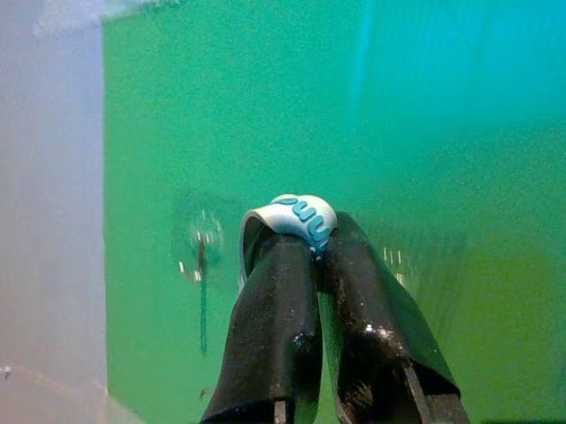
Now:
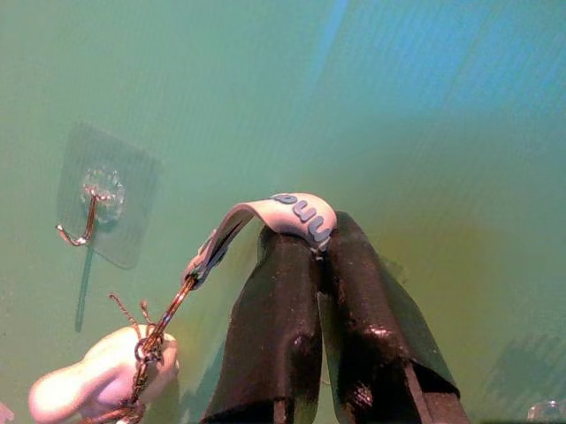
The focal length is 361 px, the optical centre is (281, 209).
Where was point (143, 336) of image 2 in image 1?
hidden
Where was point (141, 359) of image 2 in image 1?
hidden
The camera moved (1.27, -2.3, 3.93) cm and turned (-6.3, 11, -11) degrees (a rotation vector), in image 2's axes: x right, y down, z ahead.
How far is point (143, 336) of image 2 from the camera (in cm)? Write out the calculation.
In image 1: hidden, so can't triangulate
Depth ≈ 13.1 cm
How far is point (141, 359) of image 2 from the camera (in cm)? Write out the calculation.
In image 1: hidden, so can't triangulate
Depth ≈ 12.2 cm
